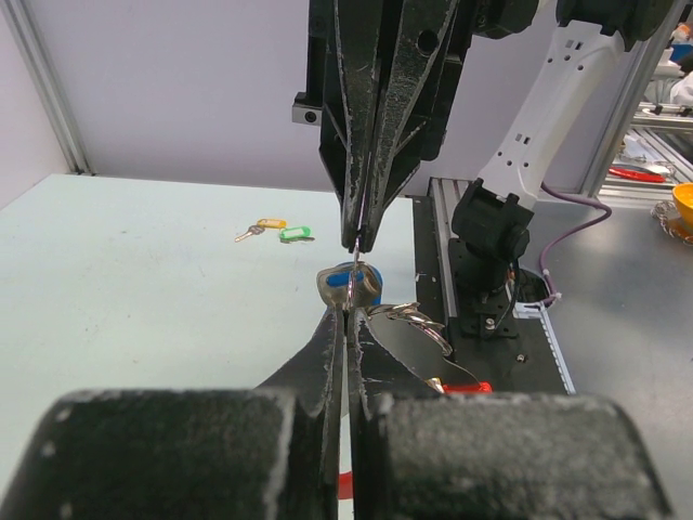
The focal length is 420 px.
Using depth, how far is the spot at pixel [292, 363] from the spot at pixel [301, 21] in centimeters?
roughly 73.8 cm
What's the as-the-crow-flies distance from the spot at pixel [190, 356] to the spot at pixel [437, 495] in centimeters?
roughly 50.5 cm
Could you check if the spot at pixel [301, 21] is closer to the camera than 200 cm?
yes
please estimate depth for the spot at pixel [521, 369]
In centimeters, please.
roughly 47.9 cm
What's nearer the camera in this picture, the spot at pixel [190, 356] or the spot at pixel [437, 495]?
the spot at pixel [437, 495]
